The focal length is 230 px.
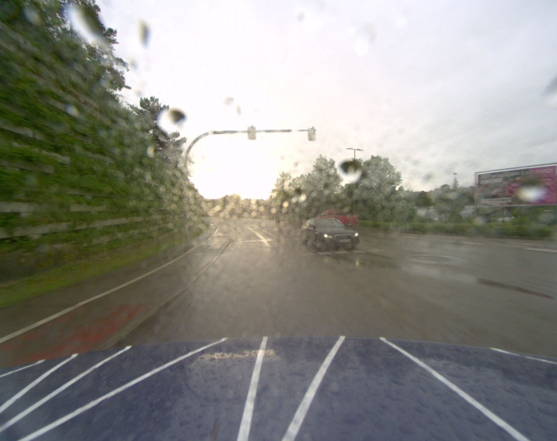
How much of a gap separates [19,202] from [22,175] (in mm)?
1045

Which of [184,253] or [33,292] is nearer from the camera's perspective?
[33,292]

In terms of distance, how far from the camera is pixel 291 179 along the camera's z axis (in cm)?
4380

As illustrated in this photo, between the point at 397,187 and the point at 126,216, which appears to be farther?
the point at 397,187

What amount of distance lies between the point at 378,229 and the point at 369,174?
26.1ft

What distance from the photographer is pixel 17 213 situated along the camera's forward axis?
17.5 ft

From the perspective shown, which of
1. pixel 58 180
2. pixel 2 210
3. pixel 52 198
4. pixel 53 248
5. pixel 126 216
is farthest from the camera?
pixel 126 216

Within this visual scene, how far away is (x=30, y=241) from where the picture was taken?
219 inches

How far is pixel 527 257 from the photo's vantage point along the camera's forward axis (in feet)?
26.8

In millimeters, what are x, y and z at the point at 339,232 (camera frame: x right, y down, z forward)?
(2584, 515, 9869)

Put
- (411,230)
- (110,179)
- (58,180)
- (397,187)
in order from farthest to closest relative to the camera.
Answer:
(397,187) > (411,230) > (110,179) > (58,180)

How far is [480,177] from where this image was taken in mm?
14821

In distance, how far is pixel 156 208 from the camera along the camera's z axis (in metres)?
12.8

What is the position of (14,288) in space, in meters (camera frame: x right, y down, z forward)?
(-5.97, 1.53, 4.81)

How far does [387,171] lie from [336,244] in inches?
814

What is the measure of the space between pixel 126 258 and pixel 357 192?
80.2 feet

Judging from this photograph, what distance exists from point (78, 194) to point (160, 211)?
7546 mm

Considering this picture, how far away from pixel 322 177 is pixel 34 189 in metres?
31.9

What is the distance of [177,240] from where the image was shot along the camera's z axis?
15.0 metres

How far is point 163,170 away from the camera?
2083 centimetres

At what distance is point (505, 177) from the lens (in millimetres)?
14102

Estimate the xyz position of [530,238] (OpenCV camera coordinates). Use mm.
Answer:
(12973, 953, 12561)

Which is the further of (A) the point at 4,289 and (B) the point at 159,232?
(B) the point at 159,232
